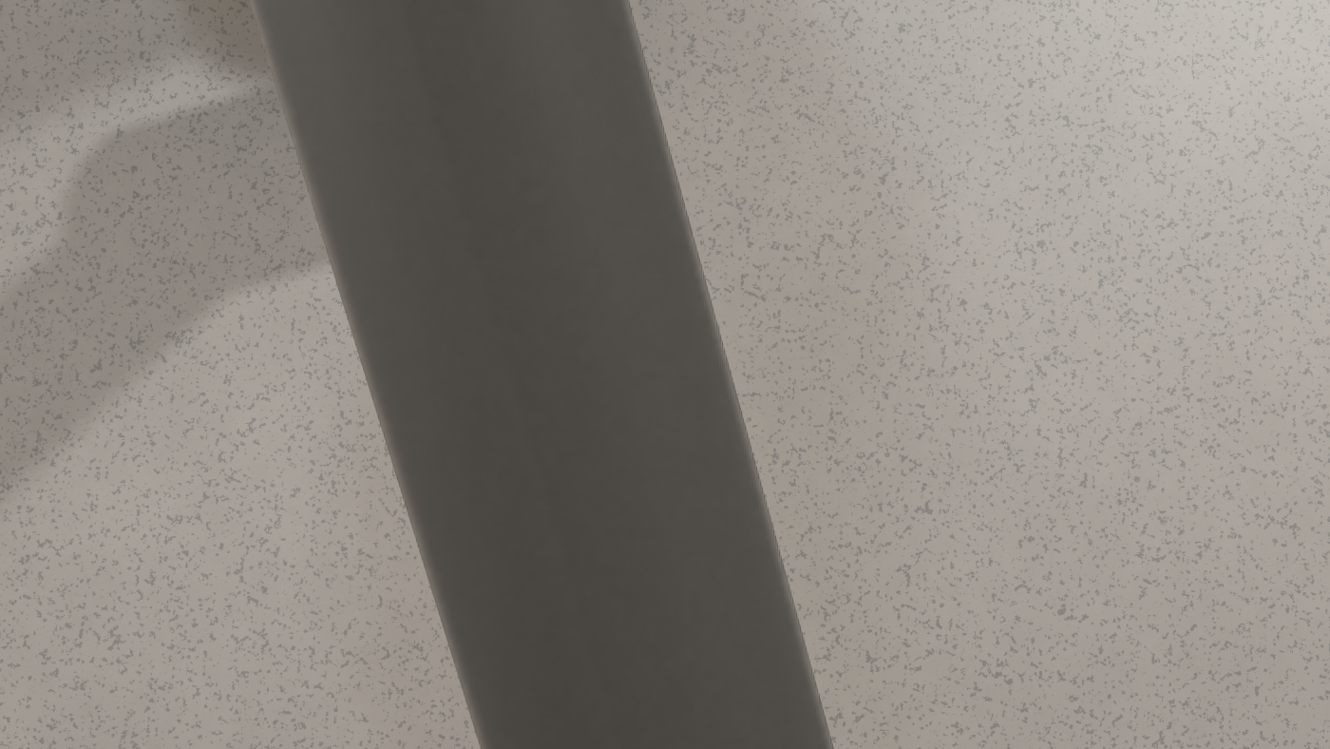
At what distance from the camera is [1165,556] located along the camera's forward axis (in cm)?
84.5

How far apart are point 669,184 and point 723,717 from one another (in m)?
0.07

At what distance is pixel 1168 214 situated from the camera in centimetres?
86.7

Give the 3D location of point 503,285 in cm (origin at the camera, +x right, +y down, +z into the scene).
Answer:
(-2.1, -1.2, 29.5)

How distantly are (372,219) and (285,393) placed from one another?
1.864 feet

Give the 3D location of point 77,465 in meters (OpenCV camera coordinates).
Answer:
(-0.223, 0.034, 0.850)

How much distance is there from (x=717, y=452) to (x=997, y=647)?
549 mm

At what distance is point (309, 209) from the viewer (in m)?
0.87

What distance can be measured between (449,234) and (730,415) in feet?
0.16

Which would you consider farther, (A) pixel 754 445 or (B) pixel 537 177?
(A) pixel 754 445

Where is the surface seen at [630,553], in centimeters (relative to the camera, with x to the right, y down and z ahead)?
(-0.5, 2.4, 30.3)

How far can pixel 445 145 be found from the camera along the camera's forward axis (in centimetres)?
29.0

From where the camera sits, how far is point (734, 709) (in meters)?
0.31

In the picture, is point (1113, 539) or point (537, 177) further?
point (1113, 539)

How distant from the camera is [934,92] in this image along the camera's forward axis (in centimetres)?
87.5

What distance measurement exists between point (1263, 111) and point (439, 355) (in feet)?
2.10

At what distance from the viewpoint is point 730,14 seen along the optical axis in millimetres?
879

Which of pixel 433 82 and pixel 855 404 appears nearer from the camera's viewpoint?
pixel 433 82

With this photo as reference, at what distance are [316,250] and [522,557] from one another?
57.6 cm

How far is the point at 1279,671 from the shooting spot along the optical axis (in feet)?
2.75

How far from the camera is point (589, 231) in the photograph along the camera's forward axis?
0.974 ft
